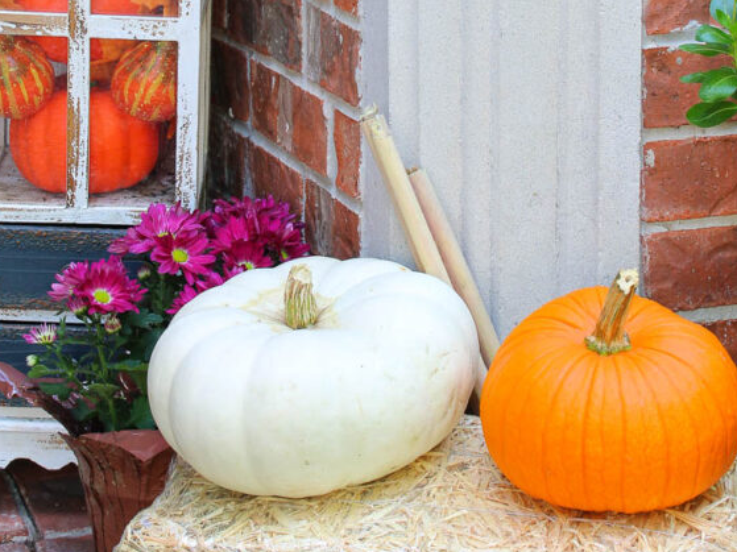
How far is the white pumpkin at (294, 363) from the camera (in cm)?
199.6
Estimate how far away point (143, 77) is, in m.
2.52
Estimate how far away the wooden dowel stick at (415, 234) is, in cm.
216.0
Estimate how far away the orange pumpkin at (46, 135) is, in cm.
255.3
